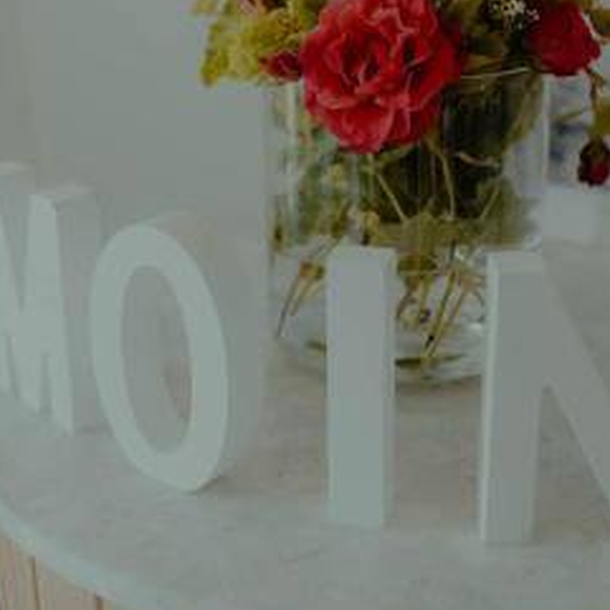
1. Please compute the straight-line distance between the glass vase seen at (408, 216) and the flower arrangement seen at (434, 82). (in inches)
~4.1 inches
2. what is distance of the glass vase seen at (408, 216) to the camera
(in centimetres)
That's 97.9 centimetres.
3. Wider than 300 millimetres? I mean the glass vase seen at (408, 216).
No.
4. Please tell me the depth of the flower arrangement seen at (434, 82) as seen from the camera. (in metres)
Estimated at 0.897 metres.
